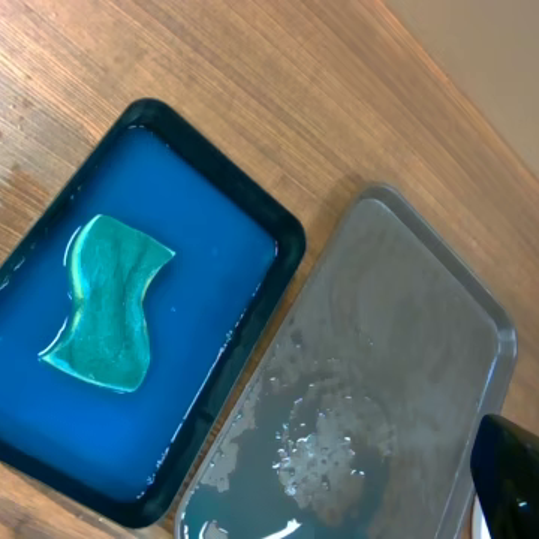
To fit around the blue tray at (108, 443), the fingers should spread 198 millimetres.
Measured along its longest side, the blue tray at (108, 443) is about 280 millimetres.
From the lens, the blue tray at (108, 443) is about 358 millimetres away.
